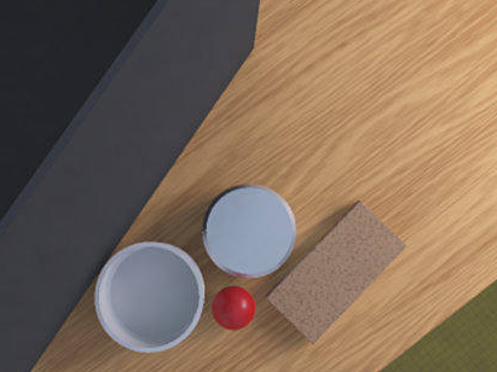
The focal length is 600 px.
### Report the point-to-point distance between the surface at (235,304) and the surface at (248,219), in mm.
76 mm

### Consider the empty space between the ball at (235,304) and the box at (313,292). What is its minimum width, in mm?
11 mm

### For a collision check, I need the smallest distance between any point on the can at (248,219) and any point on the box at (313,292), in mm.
12 mm

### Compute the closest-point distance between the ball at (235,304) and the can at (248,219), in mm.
9 mm

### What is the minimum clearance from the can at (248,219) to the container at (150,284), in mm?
15 mm

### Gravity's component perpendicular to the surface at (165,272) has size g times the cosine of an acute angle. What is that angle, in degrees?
0 degrees

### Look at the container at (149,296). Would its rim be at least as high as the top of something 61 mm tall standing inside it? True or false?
False

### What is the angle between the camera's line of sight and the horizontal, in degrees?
85 degrees

